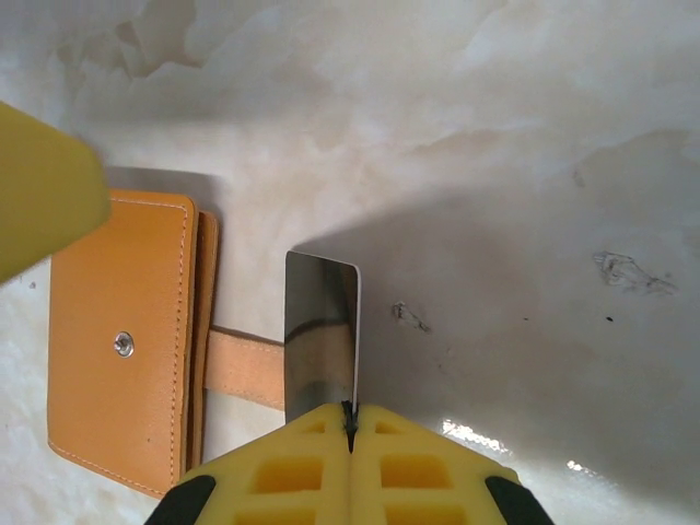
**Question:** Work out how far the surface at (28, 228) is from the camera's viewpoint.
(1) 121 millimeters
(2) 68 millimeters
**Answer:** 2

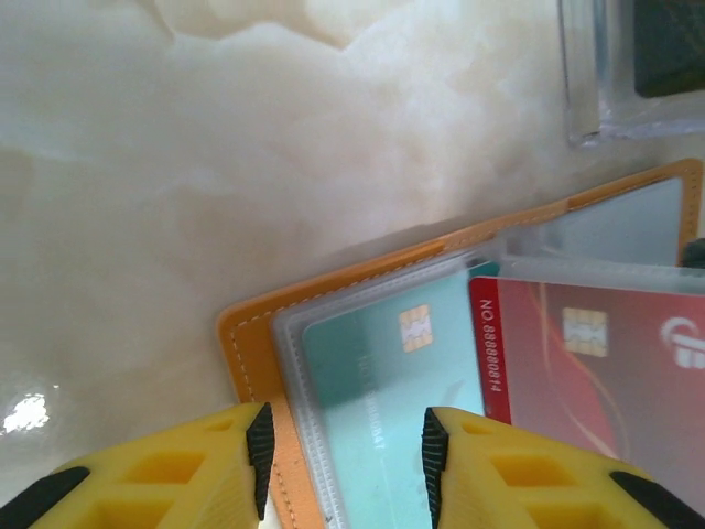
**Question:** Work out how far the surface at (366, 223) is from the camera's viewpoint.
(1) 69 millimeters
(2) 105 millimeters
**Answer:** 2

